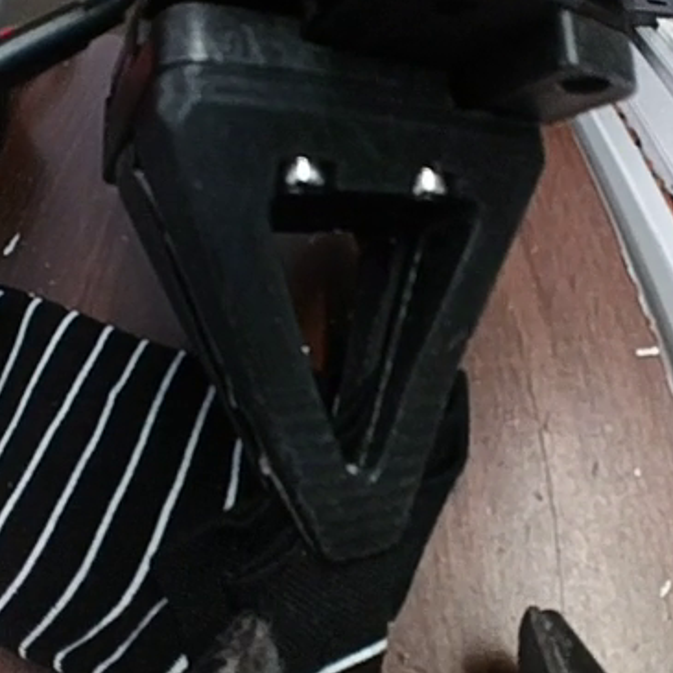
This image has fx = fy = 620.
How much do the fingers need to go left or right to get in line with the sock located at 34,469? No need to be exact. 0.08 meters left.
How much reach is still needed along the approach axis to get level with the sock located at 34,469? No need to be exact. 0.03 meters.
